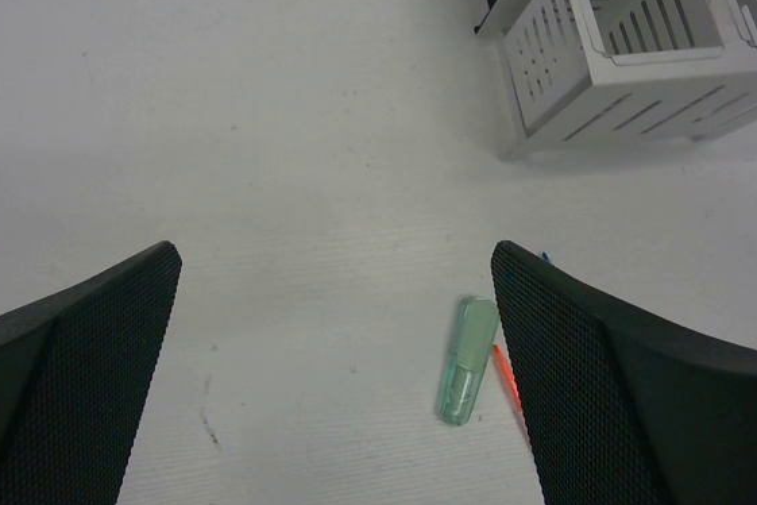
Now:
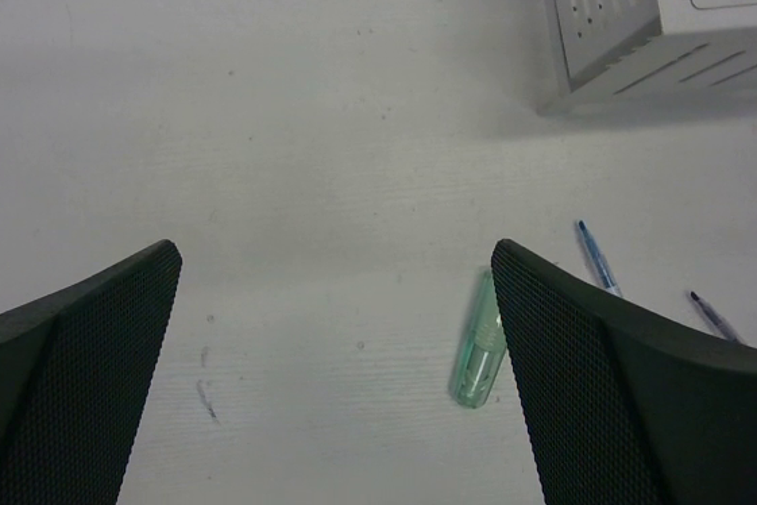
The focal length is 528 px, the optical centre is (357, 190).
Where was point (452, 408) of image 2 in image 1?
[438, 427]
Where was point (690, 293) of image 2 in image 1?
hidden
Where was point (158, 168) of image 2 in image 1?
[167, 211]
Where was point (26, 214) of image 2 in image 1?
[43, 254]
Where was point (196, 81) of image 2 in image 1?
[202, 135]
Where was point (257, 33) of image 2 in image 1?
[256, 94]
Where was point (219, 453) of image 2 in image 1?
[220, 478]
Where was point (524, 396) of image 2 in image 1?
on the gripper
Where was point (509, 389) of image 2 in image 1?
[490, 407]
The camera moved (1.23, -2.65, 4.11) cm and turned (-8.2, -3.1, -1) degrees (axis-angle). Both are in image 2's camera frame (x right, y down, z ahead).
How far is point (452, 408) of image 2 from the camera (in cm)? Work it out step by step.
In image 1: (438, 427)
Lens distortion: small
With the camera's turn undone = (438, 427) rotated by (8.2, 3.1, 1) degrees = (459, 344)
Disparity in y = 344 - 408 = -64 px
Pixels from centre = 344 - 190 = 154 px
Depth = (focal length * move down - pixels from centre * move ahead) / disparity = (528 * (-2.65) - 154 * 4.11) / (-64) = (-1399.2 - 632.94) / (-64) = -2032.14 / (-64) = 31.8 cm
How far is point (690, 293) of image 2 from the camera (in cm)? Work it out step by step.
In image 1: hidden, so can't triangulate
Depth by eye: about 34.0 cm
